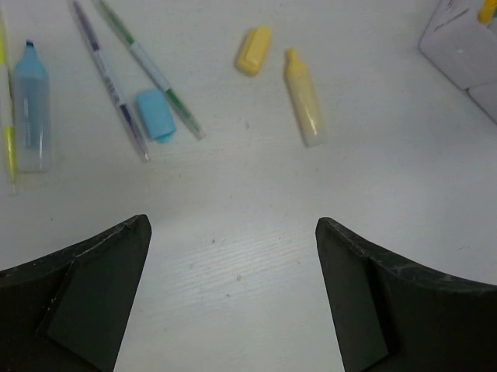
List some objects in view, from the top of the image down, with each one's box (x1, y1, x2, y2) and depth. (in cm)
green marker pen: [96, 0, 206, 140]; 26.4 cm
white box: [419, 0, 497, 89]; 33.9 cm
yellow eraser: [236, 26, 272, 75]; 28.8 cm
blue glue bottle: [12, 40, 51, 172]; 23.6 cm
yellow object: [286, 48, 327, 147]; 30.8 cm
blue eraser: [136, 89, 176, 143]; 25.9 cm

